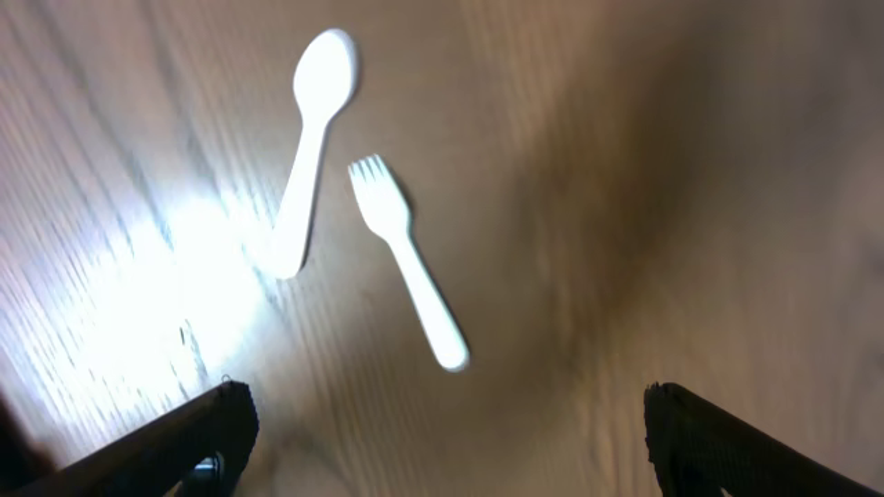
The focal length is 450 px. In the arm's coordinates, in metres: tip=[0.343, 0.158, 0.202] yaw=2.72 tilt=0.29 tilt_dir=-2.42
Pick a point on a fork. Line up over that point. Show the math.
Fork: pixel (381, 202)
Where the gripper would land: (405, 238)
Offset right in the image: about -0.015 m
Offset up in the image: about 0.024 m
Image right, in the arm's axes = (cos(yaw), sin(yaw)) = (cos(2.72), sin(2.72)) = (-0.912, 0.409)
Image up, in the arm's axes = (-sin(yaw), cos(yaw)) = (-0.409, -0.912)
Move = offset right * image right + offset up * image up = -0.015 * (-0.912, 0.409) + 0.024 * (-0.409, -0.912) = (0.004, -0.028) m
Target = tip + move = (0.343, 0.158) + (0.004, -0.028) = (0.347, 0.130) m
Length of the move = sqrt(0.004^2 + (-0.028)^2) = 0.028 m
Already lined up (within 0.02 m)? 0.028 >= 0.02, so no
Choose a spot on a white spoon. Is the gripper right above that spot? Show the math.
White spoon: pixel (326, 73)
Where the gripper would land: (405, 238)
Offset right in the image: about -0.049 m
Offset up in the image: about 0.104 m
Image right, in the arm's axes = (cos(yaw), sin(yaw)) = (cos(2.72), sin(2.72)) = (-0.912, 0.409)
Image up, in the arm's axes = (-sin(yaw), cos(yaw)) = (-0.409, -0.912)
Move = offset right * image right + offset up * image up = -0.049 * (-0.912, 0.409) + 0.104 * (-0.409, -0.912) = (0.002, -0.115) m
Target = tip + move = (0.343, 0.158) + (0.002, -0.115) = (0.345, 0.043) m
Length of the move = sqrt(0.002^2 + (-0.115)^2) = 0.115 m
Lined up (within 0.02 m)? 0.115 >= 0.02, so no
